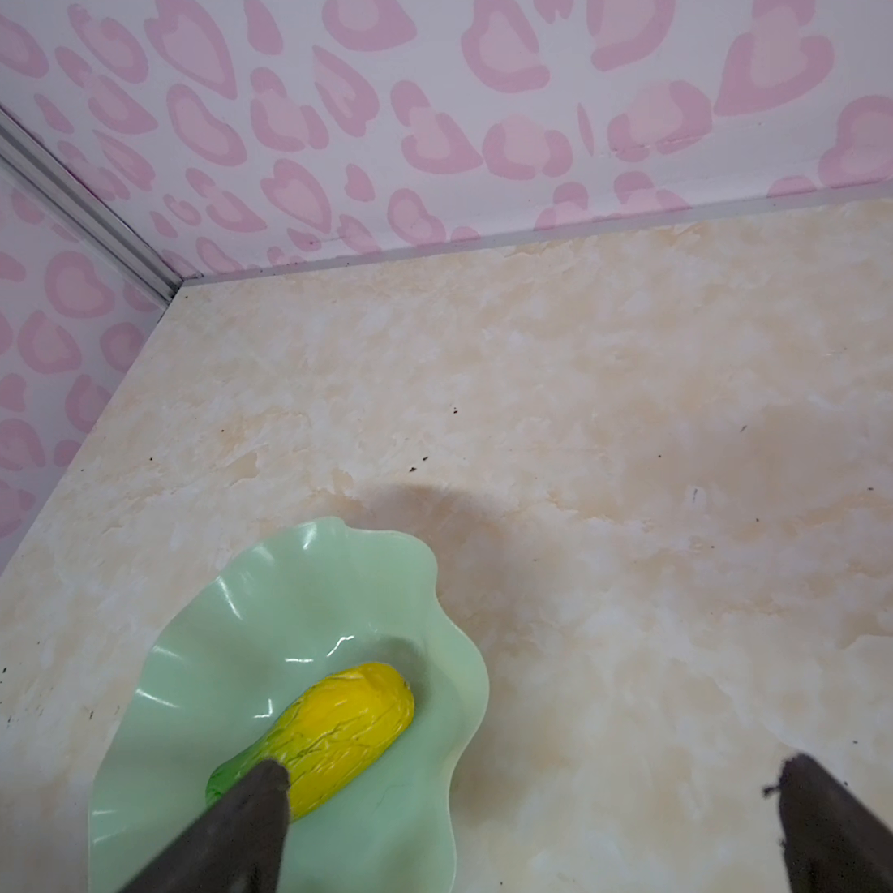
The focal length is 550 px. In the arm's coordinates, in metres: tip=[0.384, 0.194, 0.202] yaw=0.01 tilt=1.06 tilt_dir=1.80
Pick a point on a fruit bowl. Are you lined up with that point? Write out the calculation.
Fruit bowl: at (319, 603)
Spot straight below the gripper: (680, 815)
Error right in the picture ≈ -0.197 m
Error up in the picture ≈ 0.108 m
Picture right, in the arm's axes = (cos(yaw), sin(yaw)) = (cos(0.01), sin(0.01)) = (1.000, 0.010)
Picture up, in the arm's axes = (-sin(yaw), cos(yaw)) = (-0.010, 1.000)
Move = error right × picture right + error up × picture up = -0.197 × (1.000, 0.010) + 0.108 × (-0.010, 1.000) = (-0.198, 0.106) m
Goal = tip + move = (0.384, 0.194) + (-0.198, 0.106) = (0.186, 0.300) m
Length of the move = √((-0.198)² + 0.106²) = 0.225 m
Lined up (within 0.02 m)? 0.225 ≥ 0.02, so no
